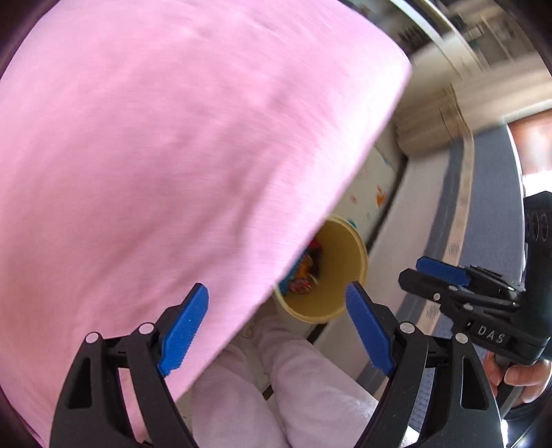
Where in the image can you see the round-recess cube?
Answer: Round-recess cube not visible
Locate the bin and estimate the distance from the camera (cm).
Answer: (331, 272), 69.7 cm
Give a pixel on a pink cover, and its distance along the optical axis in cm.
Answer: (173, 154), 18.0 cm
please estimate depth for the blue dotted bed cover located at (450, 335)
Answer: Not in view
